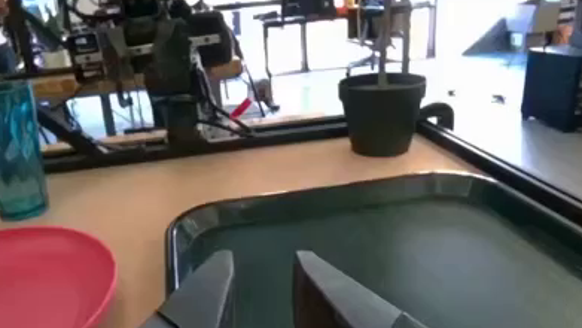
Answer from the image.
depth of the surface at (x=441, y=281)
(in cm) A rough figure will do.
42 cm.

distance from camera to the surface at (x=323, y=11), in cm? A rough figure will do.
356 cm.

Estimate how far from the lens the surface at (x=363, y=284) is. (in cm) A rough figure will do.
42 cm.

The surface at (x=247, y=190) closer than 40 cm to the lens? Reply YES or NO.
NO.

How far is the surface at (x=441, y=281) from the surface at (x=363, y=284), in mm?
64 mm.

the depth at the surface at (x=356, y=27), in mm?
3927 mm.

